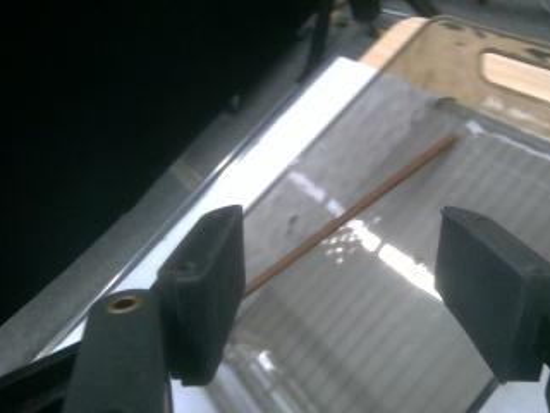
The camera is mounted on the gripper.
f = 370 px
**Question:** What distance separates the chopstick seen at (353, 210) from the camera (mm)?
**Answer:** I'd estimate 282mm.

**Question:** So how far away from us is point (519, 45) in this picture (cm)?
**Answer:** I'd estimate 21.1cm.

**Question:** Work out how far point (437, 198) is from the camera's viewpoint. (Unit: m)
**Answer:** Maybe 0.258m.

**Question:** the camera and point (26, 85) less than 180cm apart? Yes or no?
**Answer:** Yes

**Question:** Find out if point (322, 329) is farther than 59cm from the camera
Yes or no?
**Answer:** No

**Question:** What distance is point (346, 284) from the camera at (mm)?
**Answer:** About 257mm.

